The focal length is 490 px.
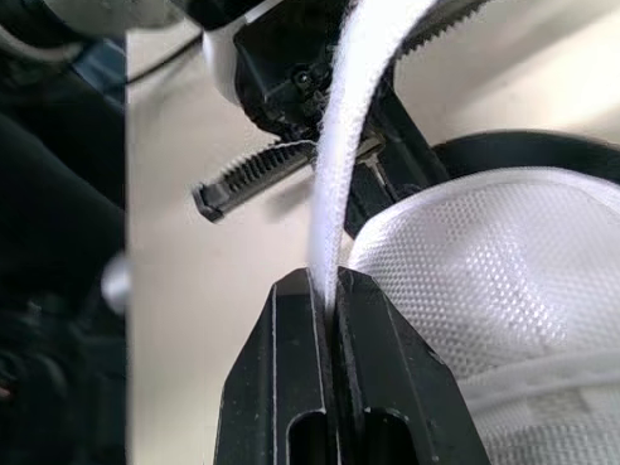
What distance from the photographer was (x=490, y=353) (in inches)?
3.53

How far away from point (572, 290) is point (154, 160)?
25.6 centimetres

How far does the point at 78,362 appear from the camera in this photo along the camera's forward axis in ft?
0.998

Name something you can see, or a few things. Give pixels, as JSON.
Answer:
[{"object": "white strap", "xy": [347, 103]}]

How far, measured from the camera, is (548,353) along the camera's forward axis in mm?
85

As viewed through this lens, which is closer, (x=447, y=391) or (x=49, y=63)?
(x=447, y=391)

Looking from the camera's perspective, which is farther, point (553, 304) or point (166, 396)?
point (166, 396)

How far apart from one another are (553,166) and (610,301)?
7.5 cm

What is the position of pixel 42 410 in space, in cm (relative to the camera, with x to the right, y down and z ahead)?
(-14.9, 9.9, 26.3)

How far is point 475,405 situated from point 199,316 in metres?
0.163

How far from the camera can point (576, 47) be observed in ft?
0.664

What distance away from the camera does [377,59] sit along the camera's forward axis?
82mm

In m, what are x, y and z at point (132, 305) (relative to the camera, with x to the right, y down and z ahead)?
(-0.092, 0.038, 0.251)

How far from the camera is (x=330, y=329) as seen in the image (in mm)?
90

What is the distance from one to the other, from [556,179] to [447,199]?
0.079 feet

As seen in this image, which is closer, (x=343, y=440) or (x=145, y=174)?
(x=343, y=440)

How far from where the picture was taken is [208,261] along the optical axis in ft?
0.788

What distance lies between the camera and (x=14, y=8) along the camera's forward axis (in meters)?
0.213
